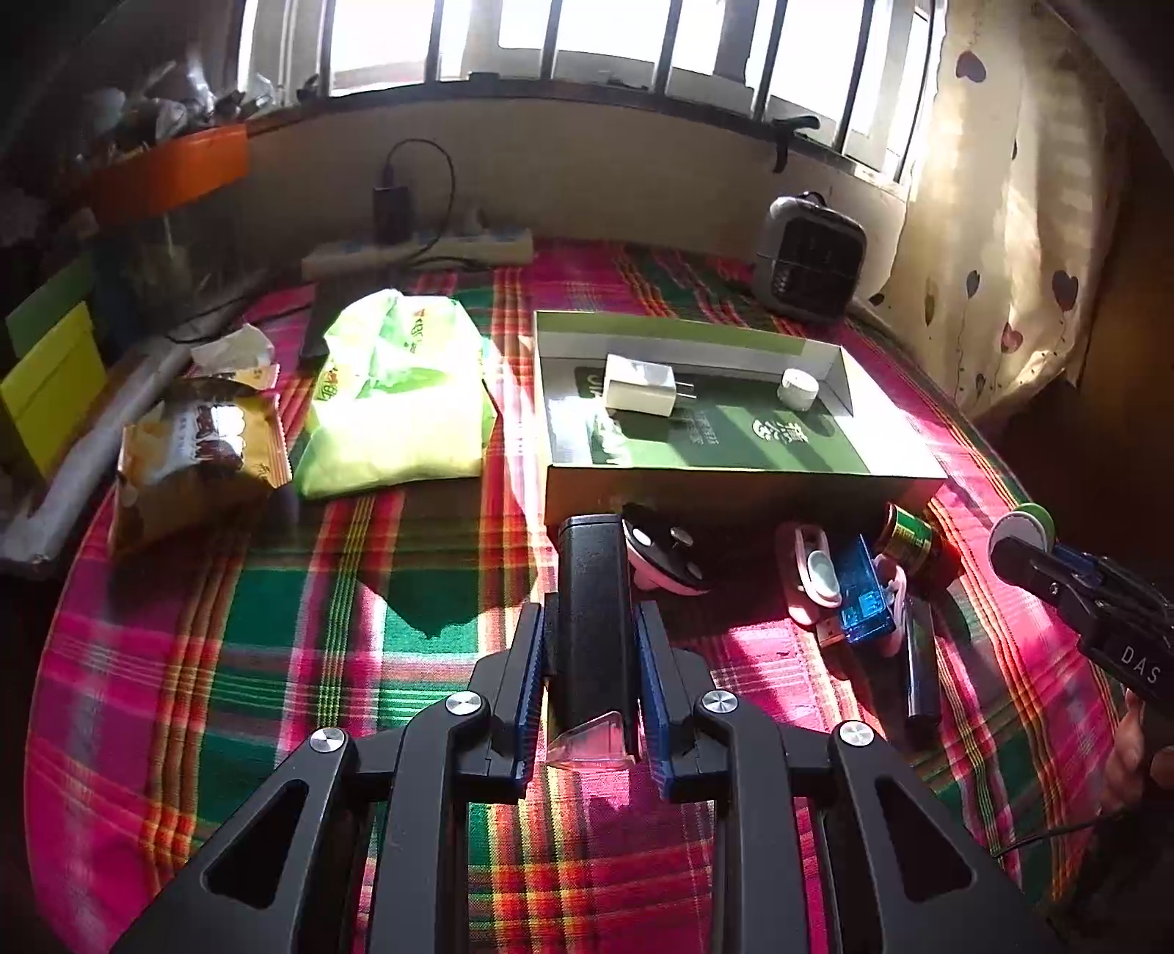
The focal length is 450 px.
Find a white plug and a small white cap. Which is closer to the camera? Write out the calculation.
White plug: at (640, 386), depth ≈ 24.8 cm
Small white cap: at (798, 387), depth ≈ 28.0 cm
Compare the depths: 24.8 < 28.0
Answer: white plug
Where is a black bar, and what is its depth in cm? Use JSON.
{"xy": [591, 617], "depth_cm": 10.8}
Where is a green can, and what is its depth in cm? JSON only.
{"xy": [910, 534], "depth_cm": 18.2}
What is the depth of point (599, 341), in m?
0.288
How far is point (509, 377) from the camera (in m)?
0.274
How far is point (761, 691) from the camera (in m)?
0.155
